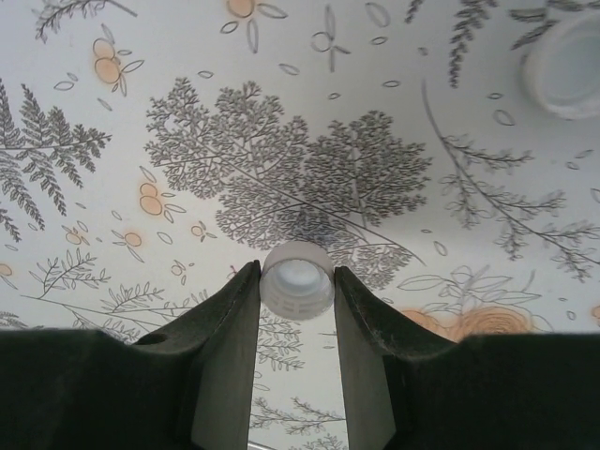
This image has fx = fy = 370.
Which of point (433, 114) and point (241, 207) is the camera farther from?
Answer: Point (241, 207)
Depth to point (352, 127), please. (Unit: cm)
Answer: 14.5 cm
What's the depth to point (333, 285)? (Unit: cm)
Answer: 14.1 cm
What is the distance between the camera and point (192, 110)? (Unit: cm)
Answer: 15.0 cm
